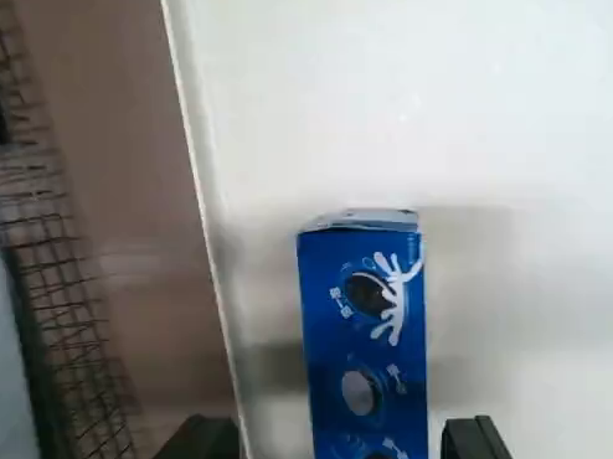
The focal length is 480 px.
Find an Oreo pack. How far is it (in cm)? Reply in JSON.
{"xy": [366, 396], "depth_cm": 20.6}
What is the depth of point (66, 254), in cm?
28.1
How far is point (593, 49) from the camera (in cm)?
22.4
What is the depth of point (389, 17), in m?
0.232
